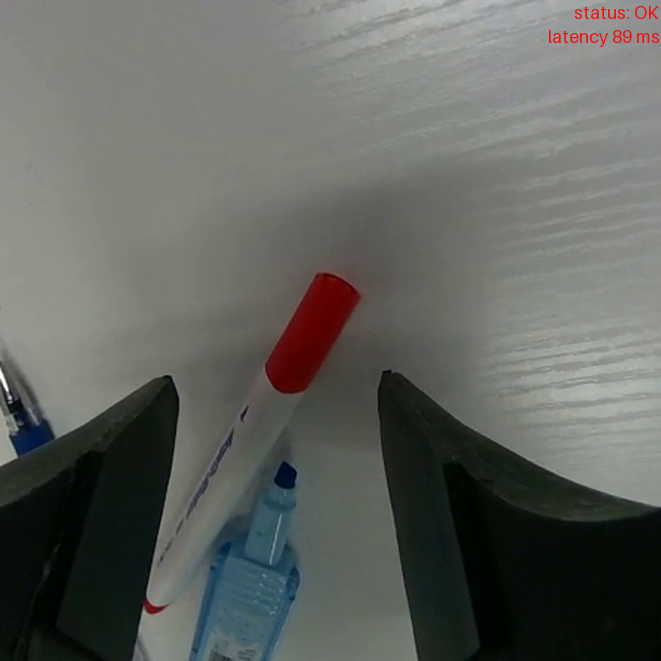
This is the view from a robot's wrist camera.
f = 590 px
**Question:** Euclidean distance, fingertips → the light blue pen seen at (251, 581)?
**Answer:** 6.6 cm

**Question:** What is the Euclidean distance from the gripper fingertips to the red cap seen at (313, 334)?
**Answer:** 1.6 cm

